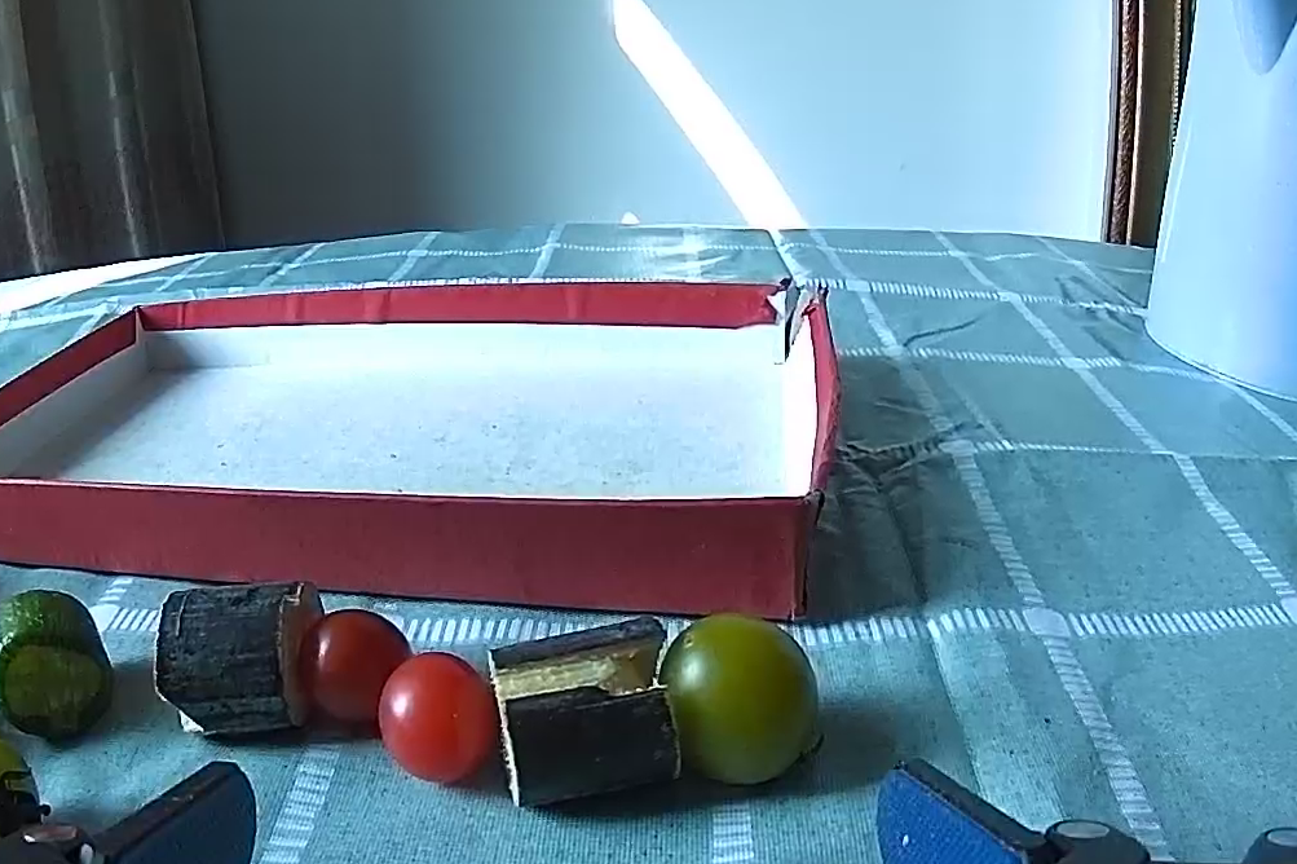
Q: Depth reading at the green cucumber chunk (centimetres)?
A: 21.1
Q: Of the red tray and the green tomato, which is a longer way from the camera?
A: red tray
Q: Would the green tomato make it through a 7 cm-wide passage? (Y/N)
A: Y
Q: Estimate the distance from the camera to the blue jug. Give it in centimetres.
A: 34.1
